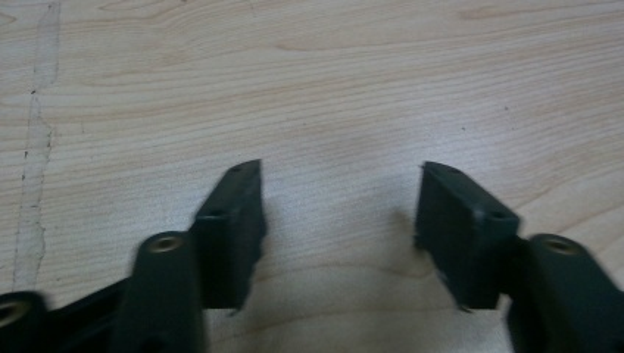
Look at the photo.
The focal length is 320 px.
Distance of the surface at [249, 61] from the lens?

Maybe 14 centimeters.

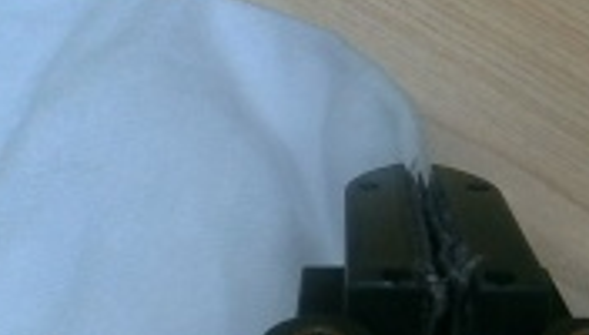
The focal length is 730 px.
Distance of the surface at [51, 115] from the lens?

Maybe 14 centimeters.

